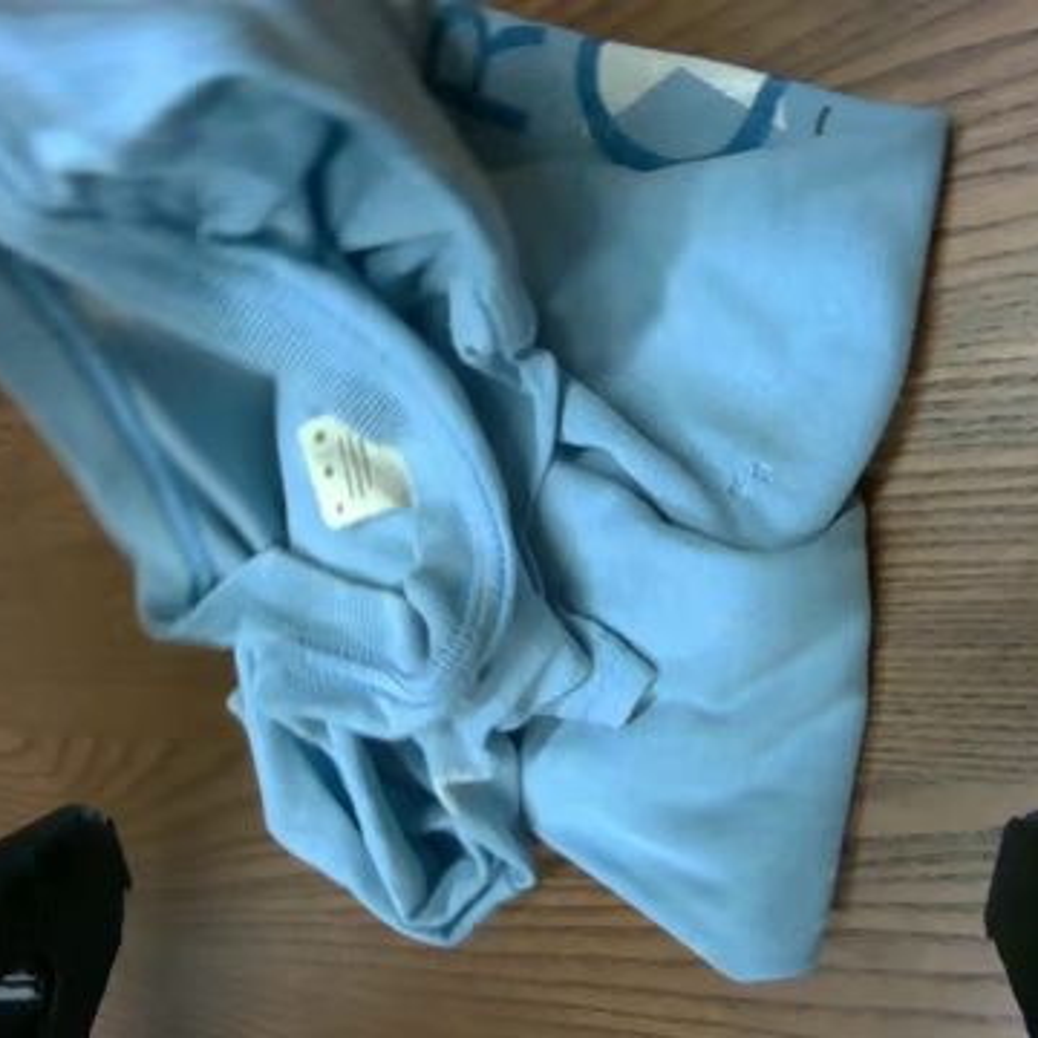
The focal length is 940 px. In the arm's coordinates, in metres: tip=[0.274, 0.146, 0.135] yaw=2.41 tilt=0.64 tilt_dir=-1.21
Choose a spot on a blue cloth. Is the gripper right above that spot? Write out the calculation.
Blue cloth: pixel (497, 644)
Where the gripper would land: (907, 591)
Offset right in the image ≈ -0.078 m
Offset up in the image ≈ -0.012 m
Image right, in the arm's axes = (cos(yaw), sin(yaw)) = (cos(2.41), sin(2.41)) = (-0.744, 0.668)
Image up, in the arm's axes = (-sin(yaw), cos(yaw)) = (-0.668, -0.744)
Move = offset right · image right + offset up · image up = -0.078 · (-0.744, 0.668) + (-0.012) · (-0.668, -0.744) = (0.066, -0.043) m
Goal = tip + move = (0.274, 0.146) + (0.066, -0.043) = (0.340, 0.103) m
Length of the move = √(0.066² + (-0.043)²) = 0.079 m
Lined up (within 0.02 m)? 0.079 ≥ 0.02, so no
